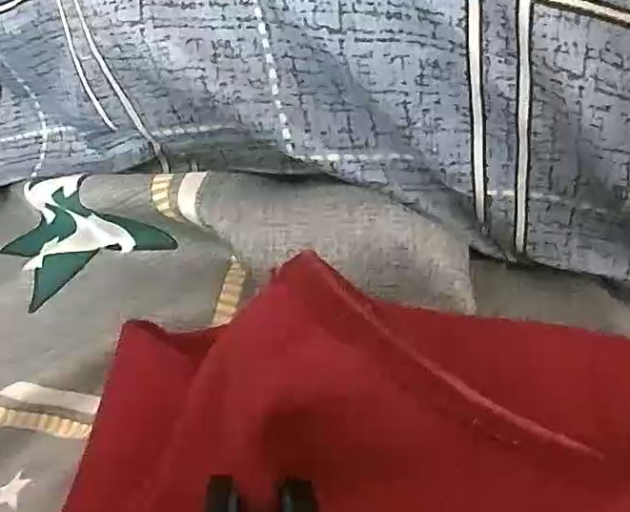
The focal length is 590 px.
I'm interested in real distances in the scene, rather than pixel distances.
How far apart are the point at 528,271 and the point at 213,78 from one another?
128 millimetres

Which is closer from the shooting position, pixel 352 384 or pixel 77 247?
pixel 352 384

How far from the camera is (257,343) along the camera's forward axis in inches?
5.19

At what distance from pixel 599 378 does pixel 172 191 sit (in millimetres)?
145

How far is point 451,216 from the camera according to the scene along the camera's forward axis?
0.18 m

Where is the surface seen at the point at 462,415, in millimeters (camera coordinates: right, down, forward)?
(33, 34, 124)

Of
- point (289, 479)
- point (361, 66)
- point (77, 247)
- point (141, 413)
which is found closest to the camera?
point (289, 479)

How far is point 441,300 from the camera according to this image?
0.567 ft

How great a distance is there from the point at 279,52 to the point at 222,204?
53 millimetres

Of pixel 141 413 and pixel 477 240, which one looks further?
pixel 477 240

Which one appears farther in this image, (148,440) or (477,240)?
(477,240)

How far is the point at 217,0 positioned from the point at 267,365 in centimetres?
12.0

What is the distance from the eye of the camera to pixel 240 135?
20.2 cm

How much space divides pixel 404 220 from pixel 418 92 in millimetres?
40

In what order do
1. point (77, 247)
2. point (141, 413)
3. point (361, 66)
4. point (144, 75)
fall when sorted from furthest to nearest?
point (77, 247)
point (144, 75)
point (361, 66)
point (141, 413)

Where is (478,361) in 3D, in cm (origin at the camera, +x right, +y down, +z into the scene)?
(4.4, 2.7, 15.1)

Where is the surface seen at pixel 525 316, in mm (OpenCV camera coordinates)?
(72, 19, 189)

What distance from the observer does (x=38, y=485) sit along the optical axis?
0.16m

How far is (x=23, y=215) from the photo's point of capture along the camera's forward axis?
27.0 cm

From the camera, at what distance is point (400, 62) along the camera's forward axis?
6.63 inches

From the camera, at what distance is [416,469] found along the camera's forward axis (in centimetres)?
11.8

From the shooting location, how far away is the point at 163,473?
0.392ft

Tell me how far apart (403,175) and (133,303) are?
107 millimetres
